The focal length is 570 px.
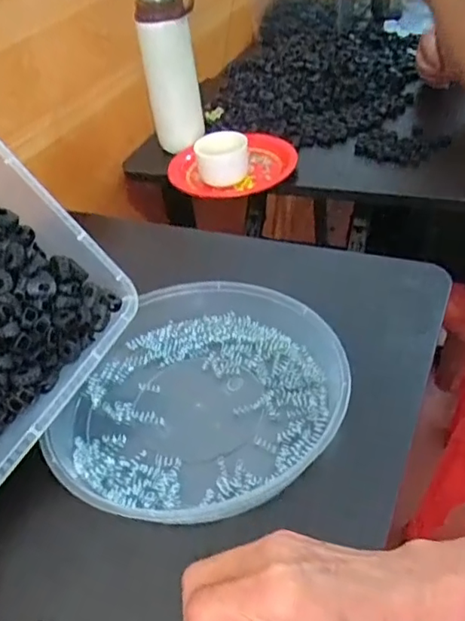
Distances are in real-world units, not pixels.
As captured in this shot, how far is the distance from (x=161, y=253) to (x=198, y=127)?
0.781 feet

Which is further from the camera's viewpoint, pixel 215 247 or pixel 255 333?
pixel 215 247

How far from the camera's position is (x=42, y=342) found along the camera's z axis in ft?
1.386

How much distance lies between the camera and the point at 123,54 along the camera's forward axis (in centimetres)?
78.0

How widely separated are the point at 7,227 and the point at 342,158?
1.537 ft

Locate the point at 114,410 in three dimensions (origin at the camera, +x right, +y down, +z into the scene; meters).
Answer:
(-0.097, 0.082, 0.466)

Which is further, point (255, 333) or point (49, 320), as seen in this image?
point (255, 333)

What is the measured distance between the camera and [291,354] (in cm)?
49.1

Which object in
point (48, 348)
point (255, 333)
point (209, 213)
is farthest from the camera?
point (209, 213)

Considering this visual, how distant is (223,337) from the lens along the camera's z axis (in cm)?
51.5

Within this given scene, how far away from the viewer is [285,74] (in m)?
0.909

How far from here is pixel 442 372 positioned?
50.05 inches

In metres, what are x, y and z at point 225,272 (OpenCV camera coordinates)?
(-0.008, -0.043, 0.660)

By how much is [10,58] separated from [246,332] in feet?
1.346

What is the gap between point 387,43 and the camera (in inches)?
40.73

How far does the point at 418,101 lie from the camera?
0.902 m

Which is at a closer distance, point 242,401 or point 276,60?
point 242,401

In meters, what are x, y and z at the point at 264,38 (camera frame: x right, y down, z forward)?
(0.064, -0.546, 1.168)

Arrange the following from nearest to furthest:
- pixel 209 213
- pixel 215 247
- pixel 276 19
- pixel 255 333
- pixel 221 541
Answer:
pixel 221 541 < pixel 255 333 < pixel 215 247 < pixel 209 213 < pixel 276 19

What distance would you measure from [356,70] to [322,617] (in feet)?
2.813

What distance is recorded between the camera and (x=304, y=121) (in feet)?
2.745

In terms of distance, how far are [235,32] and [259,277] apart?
73.4 cm

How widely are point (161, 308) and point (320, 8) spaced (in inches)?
35.83
